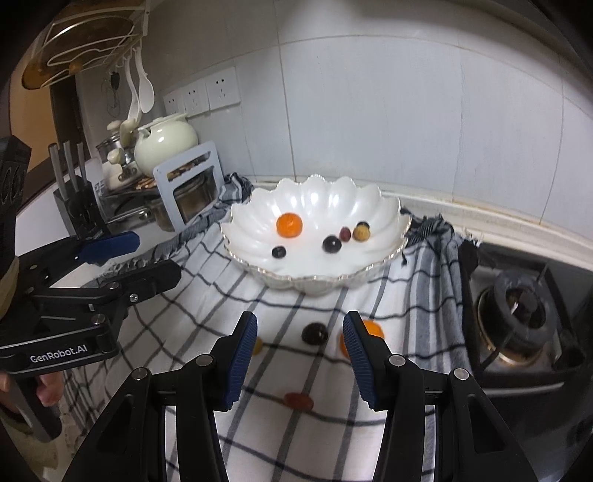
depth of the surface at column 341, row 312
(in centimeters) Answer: Somewhere near 26.7 cm.
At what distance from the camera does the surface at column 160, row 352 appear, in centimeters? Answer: 23.7 cm, roughly.
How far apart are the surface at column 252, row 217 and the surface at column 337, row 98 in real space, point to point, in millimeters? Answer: Just about 270 mm.
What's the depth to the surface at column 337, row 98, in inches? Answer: It's about 13.4 in away.
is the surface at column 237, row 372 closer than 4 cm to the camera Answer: no
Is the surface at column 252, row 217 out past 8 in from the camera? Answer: yes
